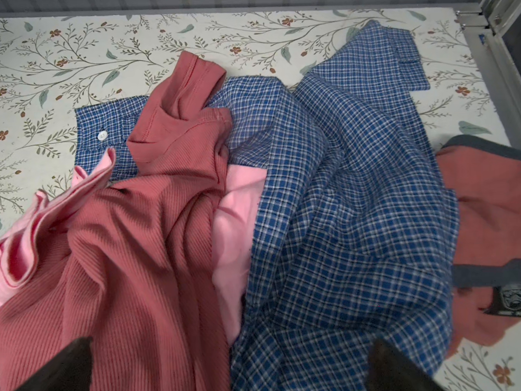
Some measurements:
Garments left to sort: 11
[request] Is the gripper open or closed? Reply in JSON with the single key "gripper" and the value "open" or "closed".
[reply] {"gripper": "open"}
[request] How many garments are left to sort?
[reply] There are 11 garments left to sort.
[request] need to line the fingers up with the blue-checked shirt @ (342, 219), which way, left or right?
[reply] right
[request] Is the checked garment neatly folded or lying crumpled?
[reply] The checked garment is lying crumpled.
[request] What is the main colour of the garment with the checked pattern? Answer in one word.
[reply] Blue
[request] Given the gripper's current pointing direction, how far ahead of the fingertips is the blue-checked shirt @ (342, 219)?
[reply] 110 mm
